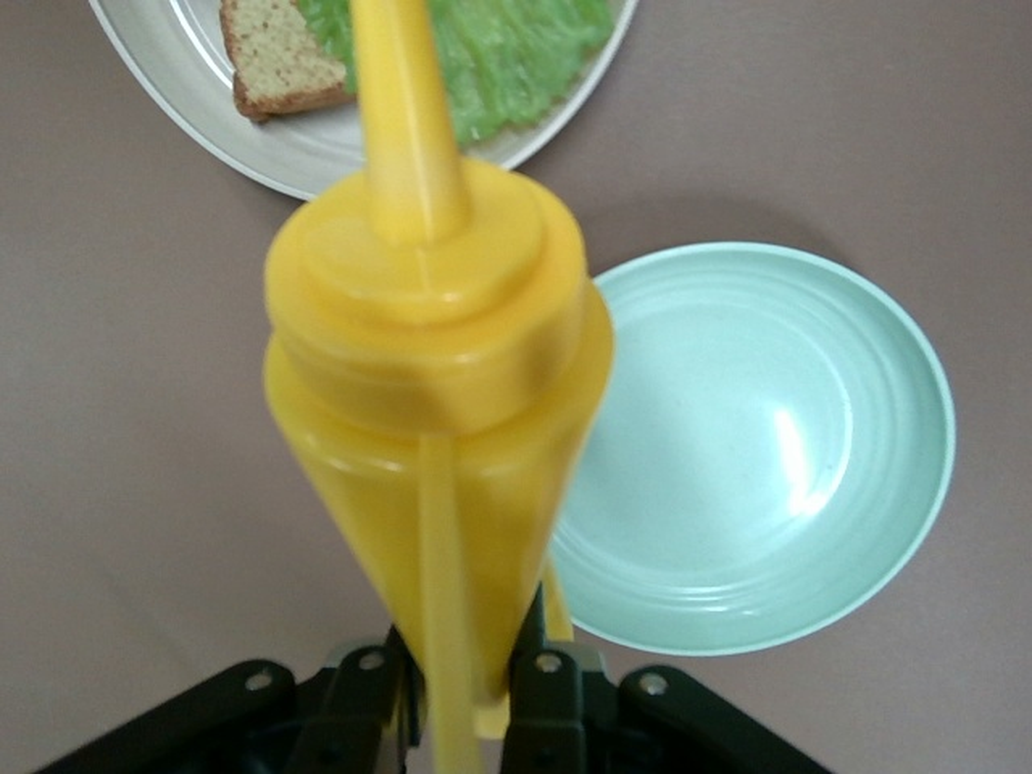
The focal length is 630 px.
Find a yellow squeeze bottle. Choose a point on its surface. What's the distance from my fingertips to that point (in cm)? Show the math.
Where the fingertips would meet: at (479, 617), depth ~ 16.4 cm
Yellow squeeze bottle: at (439, 358), depth ~ 7.2 cm
Ahead = object depth - fingertip depth = 7.2 - 16.4 = -9.2 cm
Right of the fingertips ~ 0.2 cm
Down from the fingertips ~ -6.3 cm
Straight-line distance = sqrt(ahead**2 + right**2 + down**2) = sqrt((-9.2)**2 + 0.2**2 + (-6.3)**2) = 11.2 cm
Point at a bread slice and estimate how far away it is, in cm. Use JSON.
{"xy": [284, 76], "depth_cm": 22.2}
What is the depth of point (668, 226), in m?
0.25
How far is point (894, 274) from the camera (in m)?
0.26
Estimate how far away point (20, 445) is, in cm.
31.8
